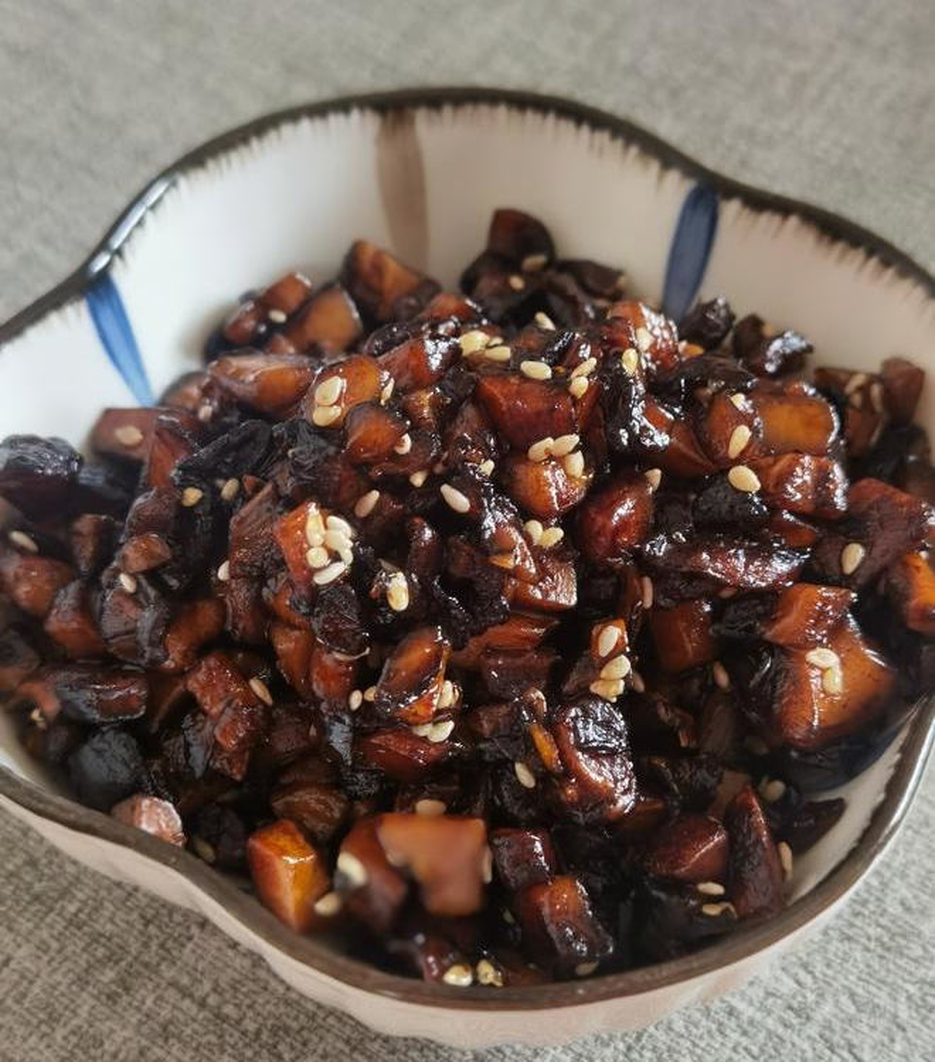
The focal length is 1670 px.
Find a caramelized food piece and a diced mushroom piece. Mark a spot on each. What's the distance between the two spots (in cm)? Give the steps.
Caramelized food piece: pixel (288, 874), depth ≈ 17.6 cm
Diced mushroom piece: pixel (820, 688), depth ≈ 18.5 cm
Difference across the image ≈ 6.1 cm
Depth difference = 18.5 − 17.6 = 0.9 cm
Distance = √(difference across the image² + depth difference²) = √(6.1² + 0.9²) = 6.2 cm
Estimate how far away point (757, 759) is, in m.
0.193
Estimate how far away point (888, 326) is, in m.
0.221
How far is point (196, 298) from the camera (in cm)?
23.8
